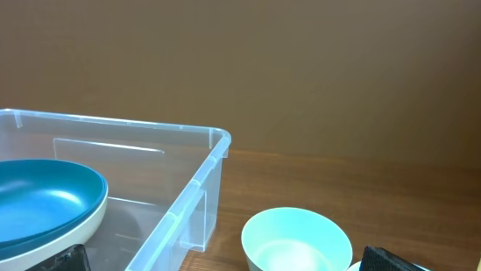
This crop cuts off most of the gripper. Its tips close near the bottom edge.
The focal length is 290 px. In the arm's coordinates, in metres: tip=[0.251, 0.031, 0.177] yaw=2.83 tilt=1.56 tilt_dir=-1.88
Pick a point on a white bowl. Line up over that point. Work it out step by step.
White bowl: at (2, 269)
Going straight down, the gripper lands: below the picture
Gap right in the picture: about -0.214 m
Gap up in the picture: about 0.119 m
Picture right, in the arm's axes = (cos(yaw), sin(yaw)) = (cos(2.83), sin(2.83)) = (-0.952, 0.307)
Picture up, in the arm's axes = (-sin(yaw), cos(yaw)) = (-0.307, -0.952)
Move = gap right * picture right + gap up * picture up = -0.214 * (-0.952, 0.307) + 0.119 * (-0.307, -0.952) = (0.167, -0.179) m
New position = tip + move = (0.251, 0.031) + (0.167, -0.179) = (0.418, -0.148) m
Length of the move = sqrt(0.167^2 + (-0.179)^2) = 0.245 m
Already lined up (within 0.02 m)? 0.245 >= 0.02, so no
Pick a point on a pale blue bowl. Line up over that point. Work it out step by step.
Pale blue bowl: at (296, 244)
Going straight down, the gripper lands: below the picture
Gap right in the picture: about 0.084 m
Gap up in the picture: about 0.212 m
Picture right, in the arm's axes = (cos(yaw), sin(yaw)) = (cos(2.83), sin(2.83)) = (-0.952, 0.307)
Picture up, in the arm's axes = (-sin(yaw), cos(yaw)) = (-0.307, -0.952)
Move = gap right * picture right + gap up * picture up = 0.084 * (-0.952, 0.307) + 0.212 * (-0.307, -0.952) = (-0.145, -0.176) m
New position = tip + move = (0.251, 0.031) + (-0.145, -0.176) = (0.106, -0.145) m
Length of the move = sqrt((-0.145)^2 + (-0.176)^2) = 0.228 m
Already lined up (within 0.02 m)? 0.228 >= 0.02, so no
